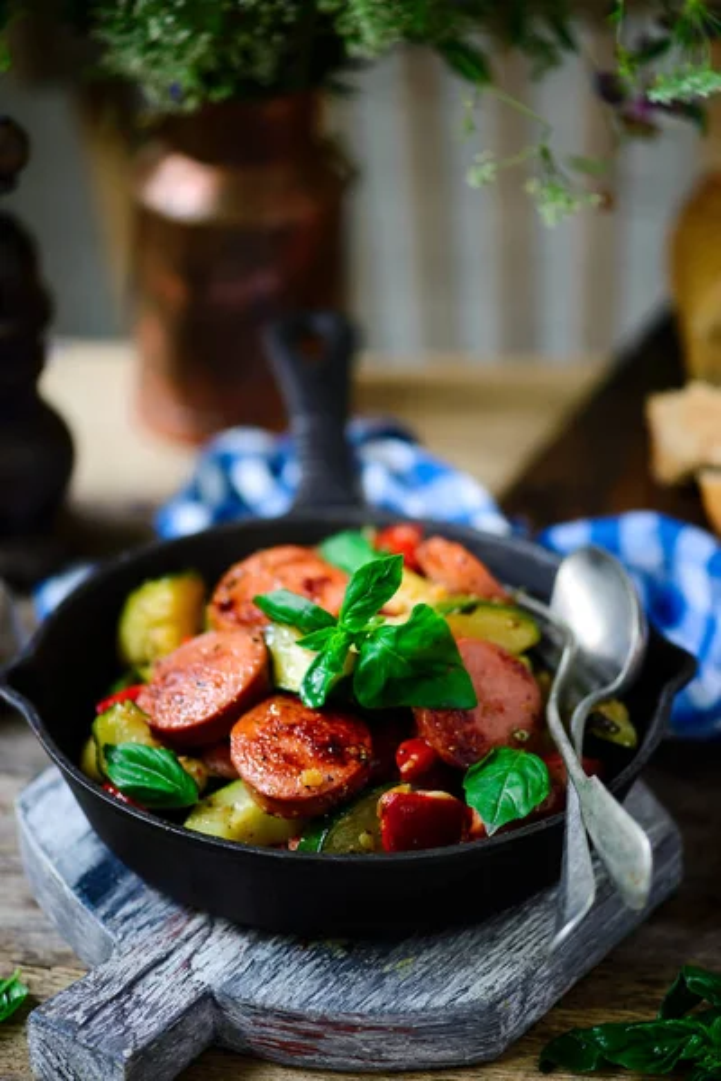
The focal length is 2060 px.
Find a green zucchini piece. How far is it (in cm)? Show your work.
Position in the image: (240, 818)
Edge pixels: (193, 808), (298, 831)
Apparent span = sqrt((298 - 193)^2 + (831 - 808)^2) = 107 px
Physical span: about 3.6 cm
Distance from the camera = focal length * physical span / apparent span = 2060 * 3.6 / 107 = 69.3 cm
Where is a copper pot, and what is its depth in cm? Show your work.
Position in the image: (229, 256)
Edge pixels: (186, 440), (269, 101)
Apparent span = sqrt((269 - 186)^2 + (440 - 101)^2) = 349 px
Physical span: about 17.8 cm
Distance from the camera = focal length * physical span / apparent span = 2060 * 17.8 / 349 = 105.1 cm
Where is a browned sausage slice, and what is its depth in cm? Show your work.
Position in the image: (300, 757)
Edge pixels: (231, 744), (370, 768)
Apparent span = sqrt((370 - 231)^2 + (768 - 744)^2) = 141 px
Physical span: about 4.7 cm
Distance from the camera = focal length * physical span / apparent span = 2060 * 4.7 / 141 = 68.7 cm
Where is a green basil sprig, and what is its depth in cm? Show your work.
Position in the image: (377, 645)
Edge pixels: (260, 595), (474, 692)
Apparent span = sqrt((474 - 260)^2 + (692 - 595)^2) = 235 px
Physical span: about 7.9 cm
Distance from the camera = focal length * physical span / apparent span = 2060 * 7.9 / 235 = 69.3 cm
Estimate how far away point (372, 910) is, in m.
0.693
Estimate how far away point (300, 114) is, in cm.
103.1
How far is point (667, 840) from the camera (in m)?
0.772
